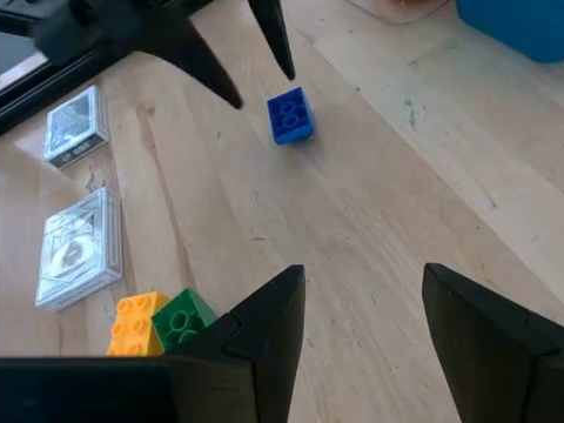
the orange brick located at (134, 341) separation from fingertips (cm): 20
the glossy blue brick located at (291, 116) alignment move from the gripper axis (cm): 4 left, then 2 up
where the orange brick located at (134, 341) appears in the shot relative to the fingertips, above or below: below
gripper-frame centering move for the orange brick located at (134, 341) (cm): 13 left, then 11 down
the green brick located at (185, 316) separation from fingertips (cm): 17
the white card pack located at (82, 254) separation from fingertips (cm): 28
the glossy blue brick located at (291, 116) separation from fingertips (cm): 22
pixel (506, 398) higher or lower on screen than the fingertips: lower
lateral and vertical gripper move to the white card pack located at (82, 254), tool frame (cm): 21 left, then 8 down
